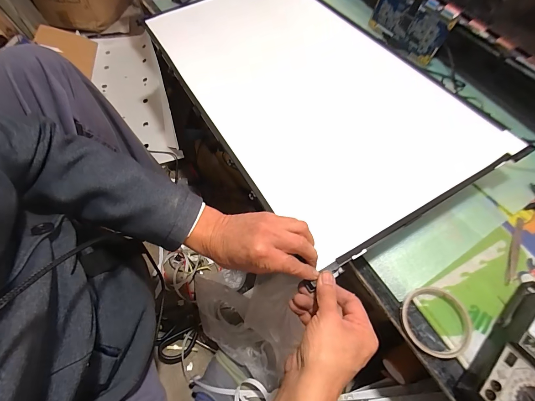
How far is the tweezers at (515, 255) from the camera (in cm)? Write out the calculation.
Opposite edges: (518, 218), (510, 283)
True span across the view ≈ 10.0 cm
Span in pixels = √((518 − 510)² + (283 − 218)²) = 65 px
Focal length ≈ 280 px
Depth = focal length × true span ÷ span in pixels = 280 × 10.0 ÷ 65 = 43.1 cm
